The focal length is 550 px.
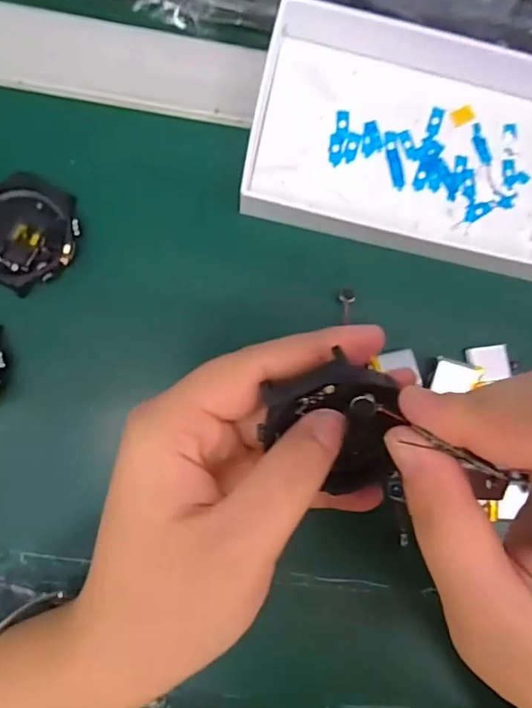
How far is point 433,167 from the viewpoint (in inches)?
11.42

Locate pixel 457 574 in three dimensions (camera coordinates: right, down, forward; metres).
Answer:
(0.052, 0.060, 0.144)

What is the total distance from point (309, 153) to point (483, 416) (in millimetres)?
193

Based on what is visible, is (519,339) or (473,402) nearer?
(473,402)

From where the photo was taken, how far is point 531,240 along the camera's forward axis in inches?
11.41

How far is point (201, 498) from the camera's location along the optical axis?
0.163 metres

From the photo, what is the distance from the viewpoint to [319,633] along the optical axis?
12.96 inches

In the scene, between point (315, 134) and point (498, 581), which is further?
point (315, 134)

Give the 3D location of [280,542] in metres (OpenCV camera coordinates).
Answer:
(0.004, 0.055, 0.157)

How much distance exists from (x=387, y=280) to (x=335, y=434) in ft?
0.659

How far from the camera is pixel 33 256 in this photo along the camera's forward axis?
0.881 ft

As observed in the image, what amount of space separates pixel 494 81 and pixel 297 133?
0.349 ft

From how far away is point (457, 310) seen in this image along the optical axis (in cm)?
34.6

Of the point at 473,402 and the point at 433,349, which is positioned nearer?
the point at 473,402

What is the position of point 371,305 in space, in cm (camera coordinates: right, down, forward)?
(6.8, -3.1, 35.7)

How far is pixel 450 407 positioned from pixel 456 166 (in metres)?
0.192

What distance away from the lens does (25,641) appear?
0.180 m

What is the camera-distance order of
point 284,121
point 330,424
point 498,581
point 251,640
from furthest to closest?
point 251,640 → point 284,121 → point 330,424 → point 498,581

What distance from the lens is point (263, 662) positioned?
322mm

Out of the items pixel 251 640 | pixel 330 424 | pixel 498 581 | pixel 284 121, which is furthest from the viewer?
pixel 251 640

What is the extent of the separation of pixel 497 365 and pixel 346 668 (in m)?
0.204

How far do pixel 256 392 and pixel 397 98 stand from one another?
0.200 metres

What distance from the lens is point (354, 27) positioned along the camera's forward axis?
28.7 centimetres
